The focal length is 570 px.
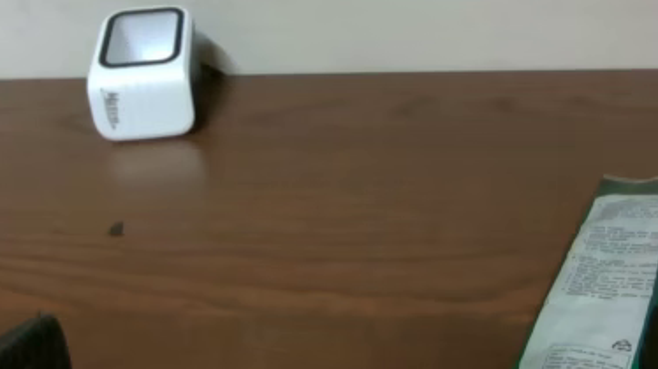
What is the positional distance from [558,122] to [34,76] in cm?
57.3

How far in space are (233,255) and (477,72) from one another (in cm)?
34.7

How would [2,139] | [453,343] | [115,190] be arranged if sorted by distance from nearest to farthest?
[453,343], [115,190], [2,139]

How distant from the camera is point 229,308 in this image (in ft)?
1.11

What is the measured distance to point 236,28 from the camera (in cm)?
60.4

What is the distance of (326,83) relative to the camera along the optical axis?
1.949 feet

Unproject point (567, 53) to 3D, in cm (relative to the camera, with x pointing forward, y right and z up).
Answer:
(58.1, 24.9, 13.7)

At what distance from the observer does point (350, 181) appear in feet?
1.44

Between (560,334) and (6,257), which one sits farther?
(6,257)

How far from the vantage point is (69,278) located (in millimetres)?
369

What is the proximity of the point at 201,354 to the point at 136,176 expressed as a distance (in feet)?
0.66

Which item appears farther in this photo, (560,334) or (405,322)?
(405,322)

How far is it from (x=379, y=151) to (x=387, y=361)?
0.685 ft

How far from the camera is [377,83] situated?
23.07 inches

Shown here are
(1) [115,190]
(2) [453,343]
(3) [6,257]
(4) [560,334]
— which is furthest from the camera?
(1) [115,190]

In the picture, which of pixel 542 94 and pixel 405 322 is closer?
pixel 405 322

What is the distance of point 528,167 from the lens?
0.44 meters

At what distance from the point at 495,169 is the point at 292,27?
27.7 cm

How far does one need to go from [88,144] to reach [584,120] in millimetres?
442

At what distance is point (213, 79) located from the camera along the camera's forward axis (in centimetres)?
62.3

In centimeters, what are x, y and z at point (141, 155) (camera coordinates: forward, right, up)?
(49.5, -16.1, 2.6)

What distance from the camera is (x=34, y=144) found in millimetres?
524

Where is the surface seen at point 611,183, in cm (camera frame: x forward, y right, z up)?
(41.1, 20.6, 0.1)
